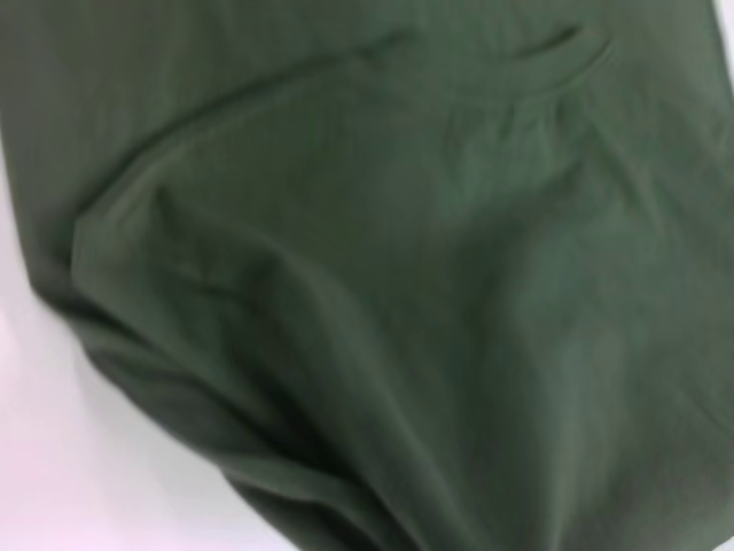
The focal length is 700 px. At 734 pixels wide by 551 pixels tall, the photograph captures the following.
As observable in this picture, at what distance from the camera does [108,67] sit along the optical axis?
254 mm

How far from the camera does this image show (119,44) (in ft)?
0.844

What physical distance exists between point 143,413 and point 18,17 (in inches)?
5.54

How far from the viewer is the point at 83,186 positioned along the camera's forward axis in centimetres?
24.4

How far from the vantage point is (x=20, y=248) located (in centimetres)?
22.8

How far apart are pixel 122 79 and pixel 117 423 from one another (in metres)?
0.123

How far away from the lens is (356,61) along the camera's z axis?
1.016ft

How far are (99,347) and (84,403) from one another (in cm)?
1.9

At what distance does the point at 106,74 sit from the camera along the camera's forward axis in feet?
0.833

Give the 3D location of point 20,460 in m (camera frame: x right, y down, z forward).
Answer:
(-0.106, 0.057, 0.221)

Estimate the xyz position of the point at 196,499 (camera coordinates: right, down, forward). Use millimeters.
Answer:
(-58, 79, 252)

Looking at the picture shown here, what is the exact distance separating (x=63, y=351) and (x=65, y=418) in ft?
0.071

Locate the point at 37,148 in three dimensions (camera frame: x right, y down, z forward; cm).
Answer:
(-10.8, -4.4, 23.7)

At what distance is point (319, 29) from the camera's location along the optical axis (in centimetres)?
30.3

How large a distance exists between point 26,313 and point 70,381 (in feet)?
0.085

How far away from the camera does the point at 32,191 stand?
0.234 m

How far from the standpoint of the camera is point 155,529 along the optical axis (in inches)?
9.59
